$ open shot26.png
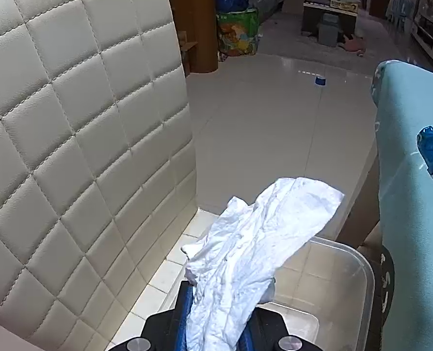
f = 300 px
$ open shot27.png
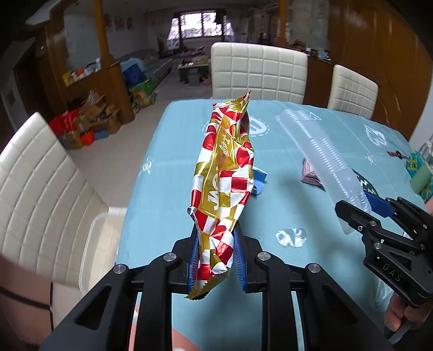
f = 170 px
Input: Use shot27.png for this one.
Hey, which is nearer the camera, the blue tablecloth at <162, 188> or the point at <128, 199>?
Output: the blue tablecloth at <162, 188>
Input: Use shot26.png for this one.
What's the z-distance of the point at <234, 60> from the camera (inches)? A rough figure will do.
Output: 92 inches
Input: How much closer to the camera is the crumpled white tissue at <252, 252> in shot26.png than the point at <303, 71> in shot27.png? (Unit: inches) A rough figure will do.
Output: 16 inches
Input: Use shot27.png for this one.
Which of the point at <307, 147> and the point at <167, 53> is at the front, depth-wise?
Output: the point at <307, 147>
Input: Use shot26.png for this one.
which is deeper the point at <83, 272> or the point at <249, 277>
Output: the point at <83, 272>
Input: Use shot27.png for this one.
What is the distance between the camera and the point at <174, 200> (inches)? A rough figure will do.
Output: 11 inches
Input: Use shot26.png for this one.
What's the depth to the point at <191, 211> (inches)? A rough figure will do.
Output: 23 inches
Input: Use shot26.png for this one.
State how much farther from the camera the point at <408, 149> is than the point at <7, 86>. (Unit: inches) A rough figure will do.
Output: 3 inches
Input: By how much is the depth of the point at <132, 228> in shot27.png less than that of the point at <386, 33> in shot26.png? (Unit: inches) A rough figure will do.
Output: 128 inches
